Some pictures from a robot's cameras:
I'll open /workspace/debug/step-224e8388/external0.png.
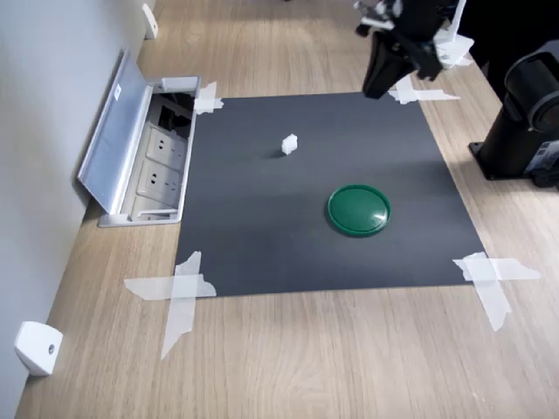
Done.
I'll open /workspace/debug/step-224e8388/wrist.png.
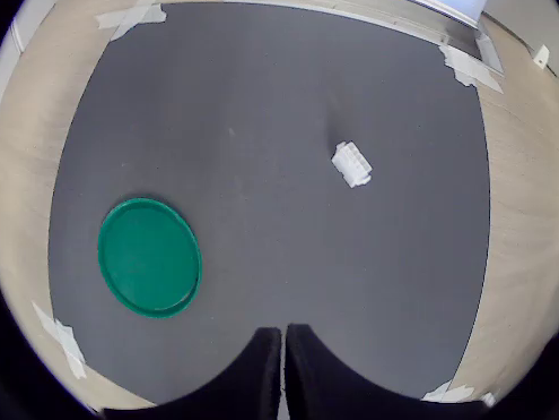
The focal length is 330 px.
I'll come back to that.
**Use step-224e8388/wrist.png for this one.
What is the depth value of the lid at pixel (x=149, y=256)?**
19 centimeters

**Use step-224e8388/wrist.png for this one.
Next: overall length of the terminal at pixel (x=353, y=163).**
3 centimeters

